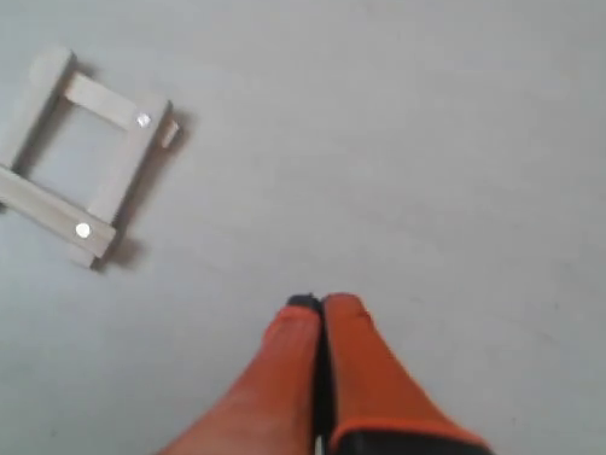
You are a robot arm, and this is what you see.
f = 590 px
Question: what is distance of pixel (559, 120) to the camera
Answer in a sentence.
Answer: It's about 0.36 m away.

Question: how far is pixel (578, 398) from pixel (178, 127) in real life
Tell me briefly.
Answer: Straight line: 0.28 m.

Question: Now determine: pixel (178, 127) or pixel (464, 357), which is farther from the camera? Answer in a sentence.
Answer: Pixel (178, 127) is deeper.

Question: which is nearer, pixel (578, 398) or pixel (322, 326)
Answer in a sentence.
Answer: Pixel (322, 326) is nearer.

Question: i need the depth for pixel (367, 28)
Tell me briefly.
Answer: 0.39 m from the camera.

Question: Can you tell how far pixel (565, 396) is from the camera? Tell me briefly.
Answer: 0.32 m or so.

